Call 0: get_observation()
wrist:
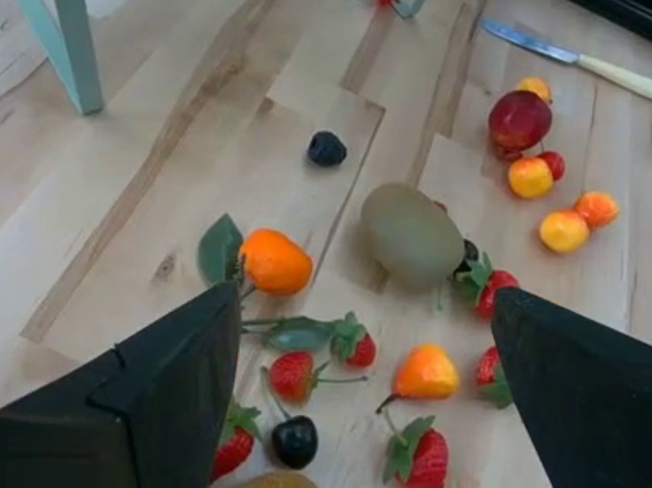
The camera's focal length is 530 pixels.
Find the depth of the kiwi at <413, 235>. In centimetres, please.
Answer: 31.8 cm
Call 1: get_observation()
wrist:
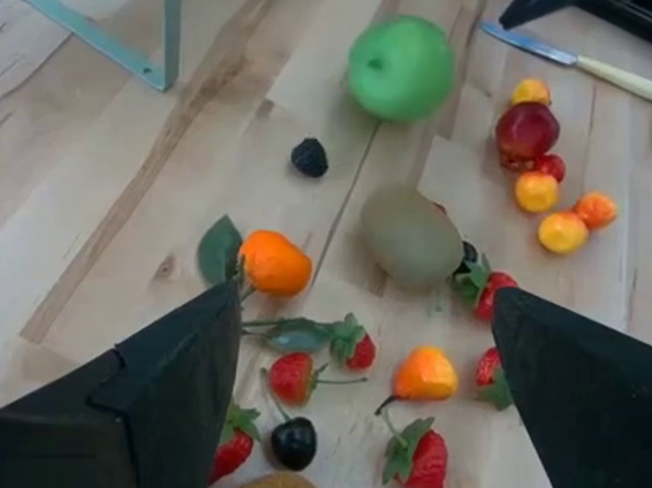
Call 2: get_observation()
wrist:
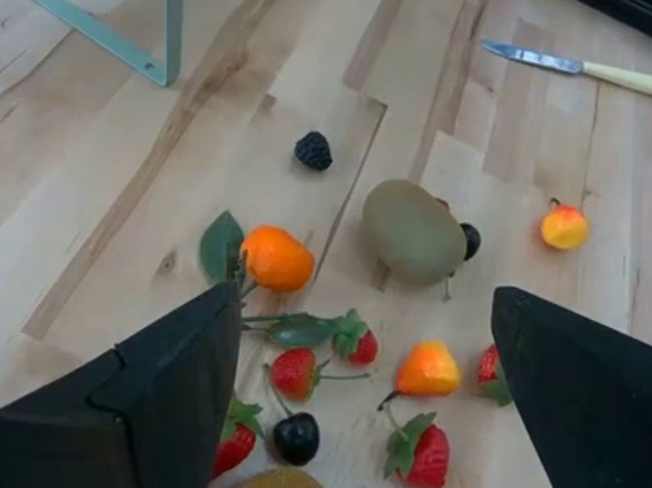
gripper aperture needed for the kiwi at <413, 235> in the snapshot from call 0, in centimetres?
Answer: 7.2 cm
